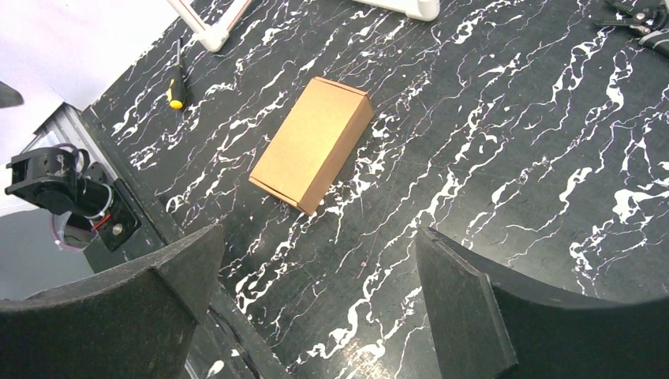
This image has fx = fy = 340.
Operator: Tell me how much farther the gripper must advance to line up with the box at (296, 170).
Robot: 238mm ahead.
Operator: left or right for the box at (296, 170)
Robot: Left.
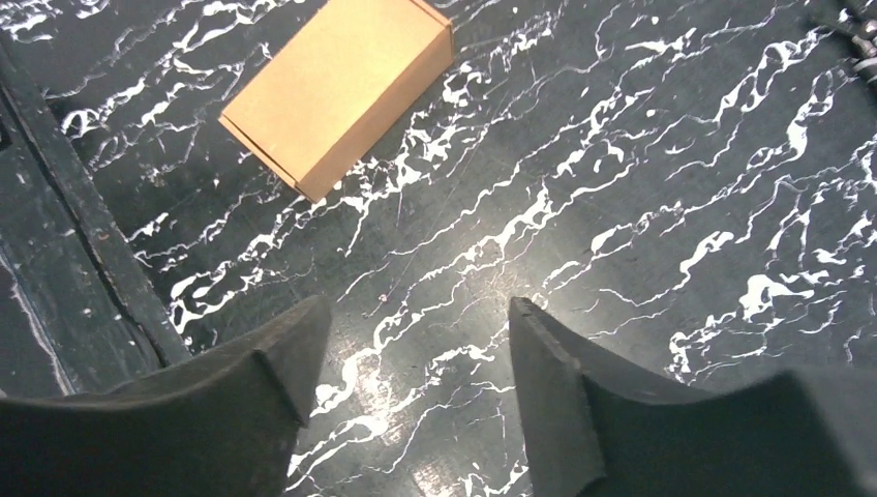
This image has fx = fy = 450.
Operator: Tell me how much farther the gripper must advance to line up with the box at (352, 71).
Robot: 259mm ahead.
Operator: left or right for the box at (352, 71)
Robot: Left.
